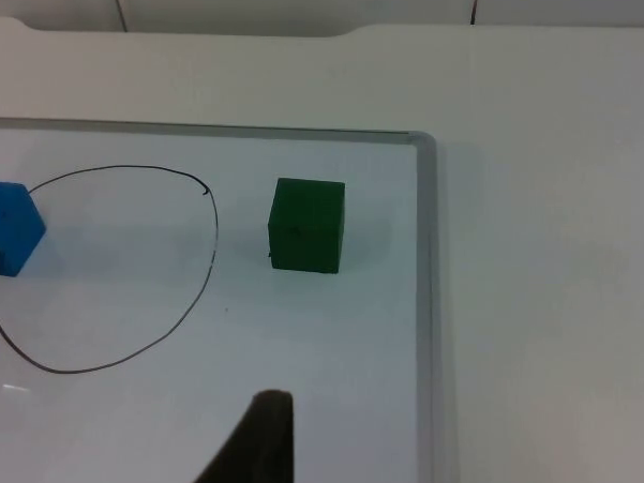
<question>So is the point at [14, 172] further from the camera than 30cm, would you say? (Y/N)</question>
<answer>Y</answer>
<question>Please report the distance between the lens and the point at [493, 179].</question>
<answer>roughly 55.5cm</answer>
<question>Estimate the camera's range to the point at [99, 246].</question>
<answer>roughly 51.1cm</answer>
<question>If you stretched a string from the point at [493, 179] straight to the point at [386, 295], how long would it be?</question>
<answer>roughly 15.9cm</answer>
